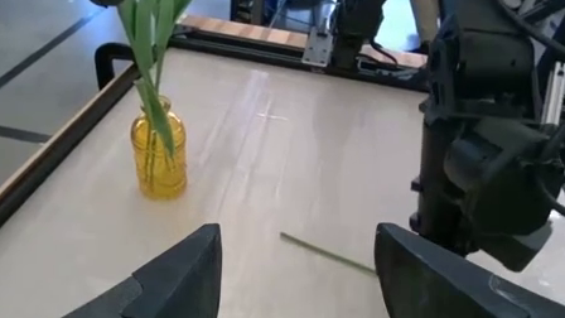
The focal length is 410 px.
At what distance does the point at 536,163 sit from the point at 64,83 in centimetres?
227.2

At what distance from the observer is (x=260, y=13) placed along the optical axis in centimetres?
215.4

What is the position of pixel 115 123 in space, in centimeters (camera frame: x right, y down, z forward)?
(-26.2, -5.6, 62.7)

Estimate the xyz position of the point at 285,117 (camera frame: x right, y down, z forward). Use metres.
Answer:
(0.004, -0.069, 0.700)

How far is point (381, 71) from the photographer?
83.9 centimetres

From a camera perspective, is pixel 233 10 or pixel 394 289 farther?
pixel 233 10

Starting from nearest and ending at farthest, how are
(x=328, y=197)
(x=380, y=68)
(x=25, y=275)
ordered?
(x=25, y=275) → (x=328, y=197) → (x=380, y=68)

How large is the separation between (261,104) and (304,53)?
0.194 metres

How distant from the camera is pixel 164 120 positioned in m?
0.430

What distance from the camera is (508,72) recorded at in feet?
1.087

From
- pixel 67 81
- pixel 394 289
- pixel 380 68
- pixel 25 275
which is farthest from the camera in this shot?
pixel 67 81

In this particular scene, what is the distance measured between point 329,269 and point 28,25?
9.276ft

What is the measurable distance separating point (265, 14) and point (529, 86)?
212.7 centimetres

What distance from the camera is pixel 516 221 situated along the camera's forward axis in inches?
11.75

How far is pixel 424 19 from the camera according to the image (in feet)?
7.748

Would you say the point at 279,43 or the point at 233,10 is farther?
the point at 233,10

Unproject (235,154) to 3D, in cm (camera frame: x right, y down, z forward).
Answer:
(-7.1, -0.6, 60.8)

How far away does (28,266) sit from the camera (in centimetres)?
41.6

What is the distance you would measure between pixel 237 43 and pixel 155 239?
525 millimetres

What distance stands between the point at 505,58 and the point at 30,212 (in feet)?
1.697

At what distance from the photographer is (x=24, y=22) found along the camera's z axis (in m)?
2.554

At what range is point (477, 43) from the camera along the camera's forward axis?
1.103 ft

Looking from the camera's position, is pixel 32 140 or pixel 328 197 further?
pixel 32 140
